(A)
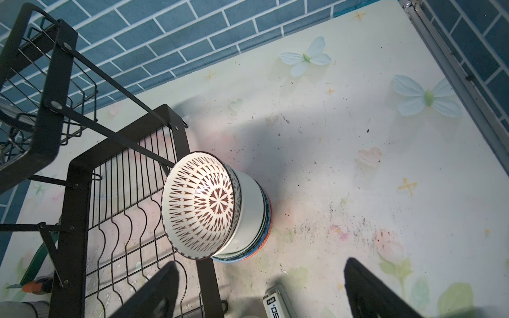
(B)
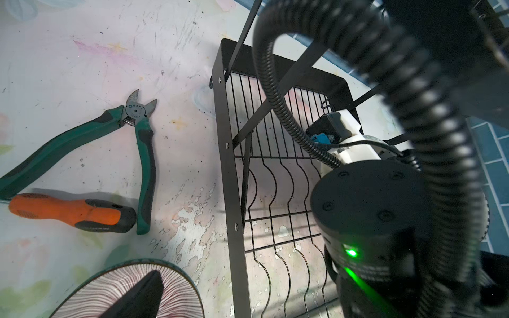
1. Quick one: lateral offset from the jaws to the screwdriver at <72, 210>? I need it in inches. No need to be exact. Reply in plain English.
Measured left/right from the fingertips, the screwdriver at <72, 210> sits 7 in left.
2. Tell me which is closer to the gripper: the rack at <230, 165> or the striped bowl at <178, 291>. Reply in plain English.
From the fingertips, the nearer of the rack at <230, 165> and the striped bowl at <178, 291> is the striped bowl.
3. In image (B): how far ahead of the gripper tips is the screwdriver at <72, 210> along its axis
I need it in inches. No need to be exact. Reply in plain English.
The remaining forward travel before the fingers are even with the screwdriver at <72, 210> is 3 in.
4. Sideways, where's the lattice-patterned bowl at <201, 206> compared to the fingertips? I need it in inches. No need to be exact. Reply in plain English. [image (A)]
To be in line with the lattice-patterned bowl at <201, 206>, the fingertips should slide 3 in left.
